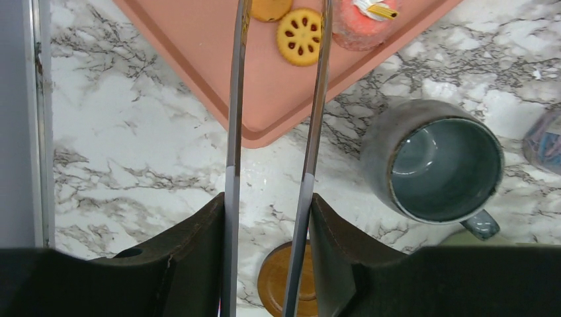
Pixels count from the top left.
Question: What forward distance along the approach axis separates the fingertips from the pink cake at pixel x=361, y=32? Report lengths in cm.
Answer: 13.3 centimeters or so.

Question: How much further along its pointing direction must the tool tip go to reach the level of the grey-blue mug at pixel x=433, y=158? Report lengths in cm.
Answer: 9.5 centimeters along the approach axis.

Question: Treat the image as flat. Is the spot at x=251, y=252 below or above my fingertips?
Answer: The spot at x=251, y=252 appears below the fingertips in the image.

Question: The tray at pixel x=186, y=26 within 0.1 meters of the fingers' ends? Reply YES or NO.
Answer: NO

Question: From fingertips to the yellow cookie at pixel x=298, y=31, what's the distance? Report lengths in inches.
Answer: About 6.0 inches from the yellow cookie at pixel x=298, y=31.

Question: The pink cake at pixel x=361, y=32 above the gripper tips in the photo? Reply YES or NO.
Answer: YES.

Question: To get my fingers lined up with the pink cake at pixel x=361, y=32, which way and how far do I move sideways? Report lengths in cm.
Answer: About 6.8 centimeters to the right.

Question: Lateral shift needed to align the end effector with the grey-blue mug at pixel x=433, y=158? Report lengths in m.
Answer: Should be 0.151 meters to the right.

